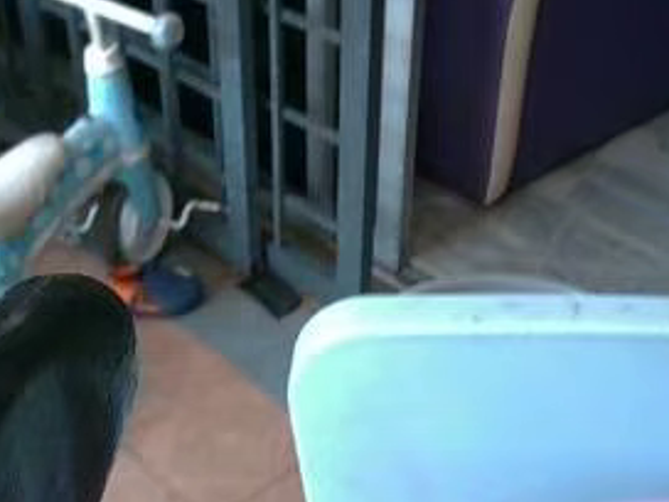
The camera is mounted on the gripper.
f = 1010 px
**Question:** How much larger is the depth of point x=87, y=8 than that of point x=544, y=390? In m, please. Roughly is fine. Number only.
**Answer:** 0.9

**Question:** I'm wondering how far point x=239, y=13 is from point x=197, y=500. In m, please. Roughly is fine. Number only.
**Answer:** 0.6

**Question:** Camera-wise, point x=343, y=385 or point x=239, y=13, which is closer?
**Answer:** point x=343, y=385

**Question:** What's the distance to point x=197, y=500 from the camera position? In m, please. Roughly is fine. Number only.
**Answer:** 1.1

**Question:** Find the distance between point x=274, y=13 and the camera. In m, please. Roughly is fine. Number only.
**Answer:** 1.3

